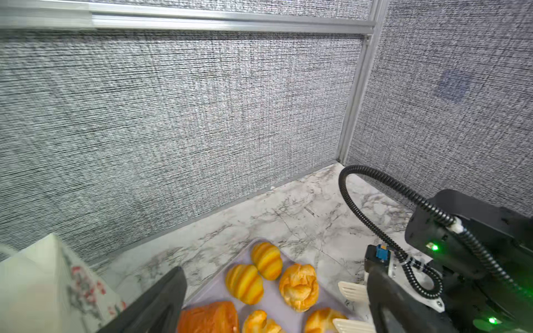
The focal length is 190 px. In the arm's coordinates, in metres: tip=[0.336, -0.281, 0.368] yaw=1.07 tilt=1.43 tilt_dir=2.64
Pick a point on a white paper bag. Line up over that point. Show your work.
White paper bag: pixel (56, 297)
Spot straight below the gripper: below the image
Error right in the image ≈ -0.199 m
Error up in the image ≈ 0.032 m
Image right, in the arm's axes = (cos(yaw), sin(yaw)) = (cos(1.07), sin(1.07)) = (0.480, 0.877)
Image up, in the arm's axes = (-sin(yaw), cos(yaw)) = (-0.877, 0.480)
Move = error right × image right + error up × image up = -0.199 × (0.480, 0.877) + 0.032 × (-0.877, 0.480) = (-0.124, -0.159) m
New position = tip + move = (0.336, -0.281) + (-0.124, -0.159) = (0.212, -0.440) m
Length of the move = √((-0.124)² + (-0.159)²) = 0.202 m
Lined up before moving (within 0.02 m)? 0.202 ≥ 0.02, so no
